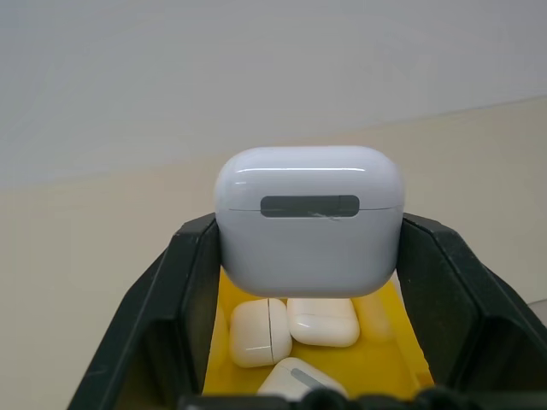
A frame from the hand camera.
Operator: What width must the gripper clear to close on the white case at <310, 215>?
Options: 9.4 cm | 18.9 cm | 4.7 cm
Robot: 4.7 cm
